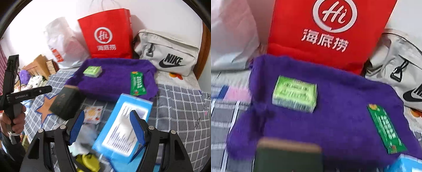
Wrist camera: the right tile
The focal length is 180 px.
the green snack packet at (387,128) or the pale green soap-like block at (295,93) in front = The pale green soap-like block.
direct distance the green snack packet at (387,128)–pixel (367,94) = 98 millimeters.
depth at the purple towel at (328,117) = 330 millimeters.
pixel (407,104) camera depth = 484 millimeters.
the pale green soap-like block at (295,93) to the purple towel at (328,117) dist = 77 millimeters.
